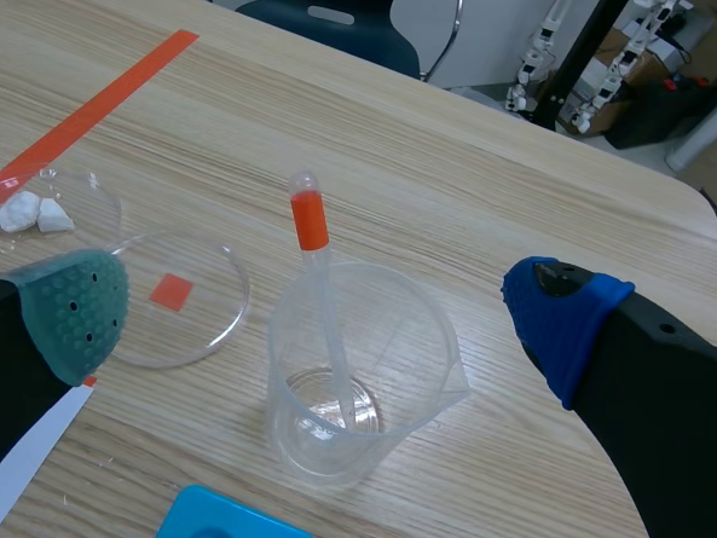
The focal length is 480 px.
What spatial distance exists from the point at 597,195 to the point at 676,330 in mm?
422

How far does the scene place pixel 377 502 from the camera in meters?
0.243

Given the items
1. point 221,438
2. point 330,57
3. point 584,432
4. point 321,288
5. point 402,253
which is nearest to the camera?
point 321,288

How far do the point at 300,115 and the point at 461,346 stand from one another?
242 mm

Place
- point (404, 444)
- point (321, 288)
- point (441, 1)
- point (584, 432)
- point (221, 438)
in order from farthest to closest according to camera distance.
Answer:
1. point (441, 1)
2. point (584, 432)
3. point (404, 444)
4. point (221, 438)
5. point (321, 288)

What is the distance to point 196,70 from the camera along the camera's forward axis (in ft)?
1.361

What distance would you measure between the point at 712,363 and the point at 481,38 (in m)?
1.738

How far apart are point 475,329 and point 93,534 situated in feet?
0.786

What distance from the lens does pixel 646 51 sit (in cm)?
158.3

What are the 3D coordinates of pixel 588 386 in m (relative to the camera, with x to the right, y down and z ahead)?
(0.045, 0.023, 0.091)

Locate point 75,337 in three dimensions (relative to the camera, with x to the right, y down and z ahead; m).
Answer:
(-0.056, 0.014, 0.094)

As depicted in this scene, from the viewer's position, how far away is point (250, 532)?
209 mm

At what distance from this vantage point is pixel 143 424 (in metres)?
0.239

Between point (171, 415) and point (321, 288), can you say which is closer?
point (321, 288)

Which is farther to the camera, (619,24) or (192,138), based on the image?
(619,24)

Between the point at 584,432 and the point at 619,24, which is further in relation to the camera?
the point at 619,24

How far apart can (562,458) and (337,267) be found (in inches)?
7.57

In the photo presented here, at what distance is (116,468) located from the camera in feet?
0.737

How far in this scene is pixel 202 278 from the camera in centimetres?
29.5

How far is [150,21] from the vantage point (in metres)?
0.443

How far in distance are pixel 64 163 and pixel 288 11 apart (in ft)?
3.138

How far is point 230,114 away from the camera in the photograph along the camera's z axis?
39.2 cm

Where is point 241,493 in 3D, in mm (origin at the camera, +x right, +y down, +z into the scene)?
(-57, 110, 231)
